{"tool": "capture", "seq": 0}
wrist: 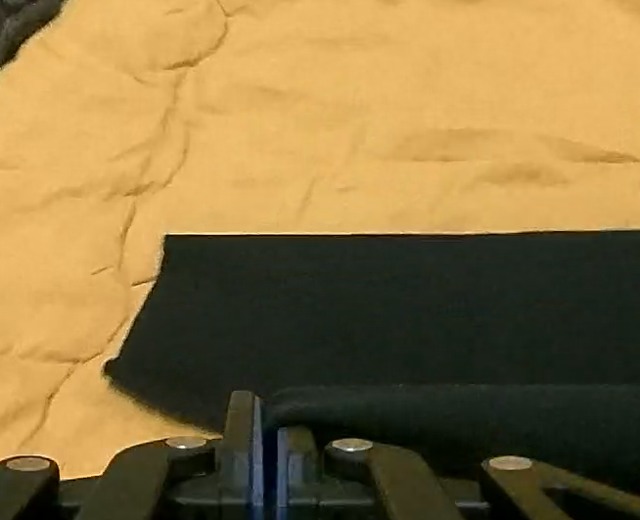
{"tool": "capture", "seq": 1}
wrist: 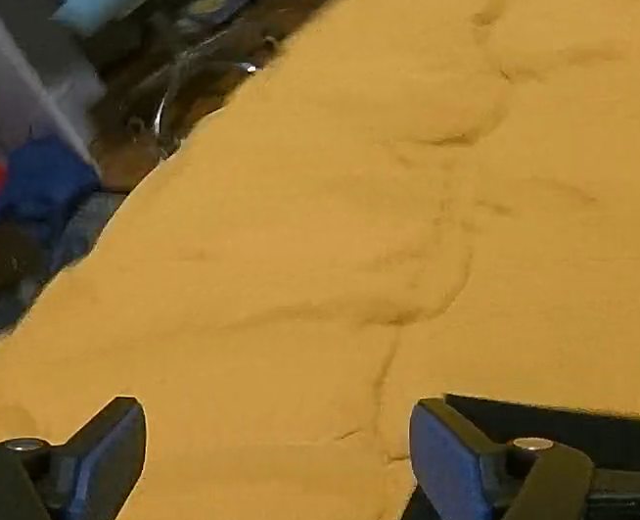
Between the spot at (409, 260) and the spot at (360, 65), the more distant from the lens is the spot at (360, 65).
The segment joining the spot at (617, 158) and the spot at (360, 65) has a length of 17.0 cm.
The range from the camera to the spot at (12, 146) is 194.7 cm.
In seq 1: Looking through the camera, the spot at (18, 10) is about 178.7 cm away.
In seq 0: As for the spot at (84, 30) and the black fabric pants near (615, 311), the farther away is the spot at (84, 30).
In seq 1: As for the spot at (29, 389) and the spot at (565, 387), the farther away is the spot at (29, 389).
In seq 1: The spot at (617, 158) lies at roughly 33.2 cm from the camera.
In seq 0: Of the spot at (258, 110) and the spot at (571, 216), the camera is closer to the spot at (571, 216).
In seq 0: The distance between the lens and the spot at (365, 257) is 34.3 cm.
